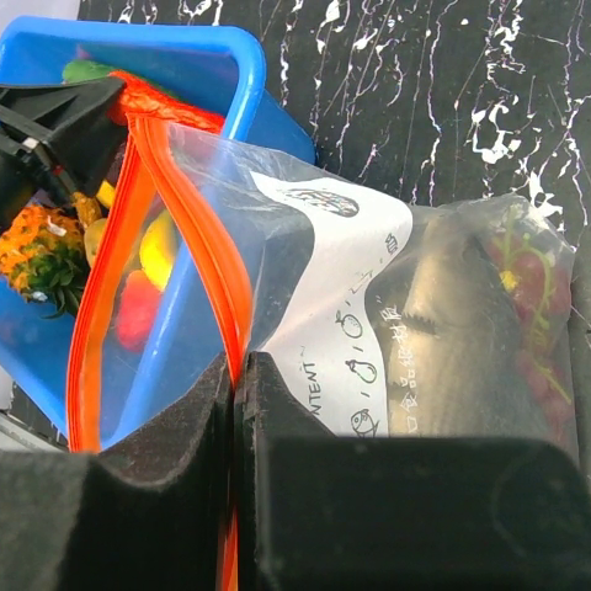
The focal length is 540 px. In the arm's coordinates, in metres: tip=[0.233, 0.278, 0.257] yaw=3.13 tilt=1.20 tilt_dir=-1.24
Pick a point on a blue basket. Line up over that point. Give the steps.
Blue basket: pixel (203, 60)
Spot straight below the gripper: (315, 369)
Gap right in the image ≈ -0.146 m
Gap up in the image ≈ 0.227 m
Image right, in the arm's axes = (cos(yaw), sin(yaw)) = (cos(3.13), sin(3.13)) = (-1.000, 0.012)
Image up, in the arm's axes = (-sin(yaw), cos(yaw)) = (-0.012, -1.000)
Move = gap right * image right + gap up * image up = -0.146 * (-1.000, 0.012) + 0.227 * (-0.012, -1.000) = (0.143, -0.229) m
Target = tip + move = (0.233, 0.278) + (0.143, -0.229) = (0.376, 0.049) m
Length of the move = sqrt(0.143^2 + (-0.229)^2) = 0.270 m
Lined up before the move (within 0.02 m)? 0.270 >= 0.02, so no
